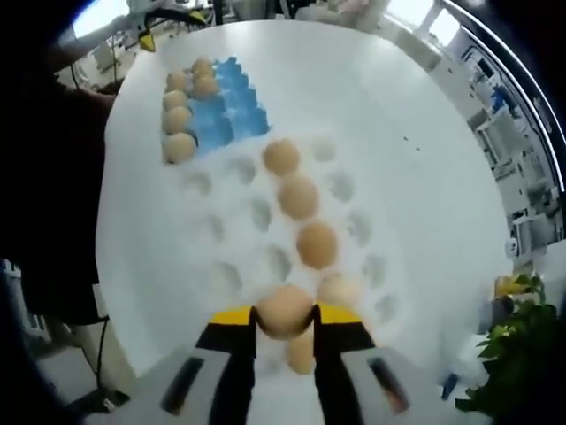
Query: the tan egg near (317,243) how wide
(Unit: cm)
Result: 3.8
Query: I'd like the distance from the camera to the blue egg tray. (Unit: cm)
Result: 20.6
